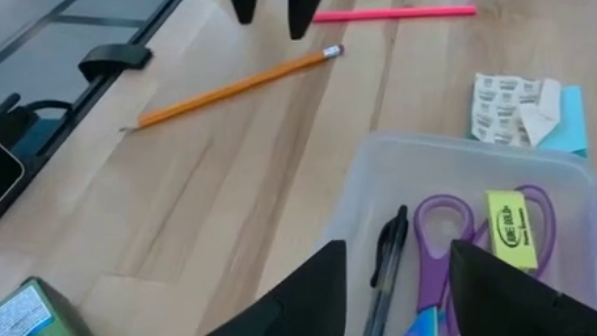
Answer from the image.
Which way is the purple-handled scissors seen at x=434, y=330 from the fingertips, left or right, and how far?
Approximately 2.6 centimeters right.
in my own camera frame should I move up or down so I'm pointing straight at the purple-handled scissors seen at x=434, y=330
Shift down, then it points at the purple-handled scissors seen at x=434, y=330.
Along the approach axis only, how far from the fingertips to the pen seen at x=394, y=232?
Roughly 11.8 centimeters.
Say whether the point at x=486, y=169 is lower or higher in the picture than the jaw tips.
In the picture, the point at x=486, y=169 appears higher than the jaw tips.
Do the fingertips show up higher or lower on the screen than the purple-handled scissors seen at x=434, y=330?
The fingertips are higher in the shot.
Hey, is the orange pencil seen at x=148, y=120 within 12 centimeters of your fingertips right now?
no
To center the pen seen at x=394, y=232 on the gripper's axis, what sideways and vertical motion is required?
To center the pen seen at x=394, y=232 on the tool axis, the gripper moves 1.0 centimeters right and 5.4 centimeters down.
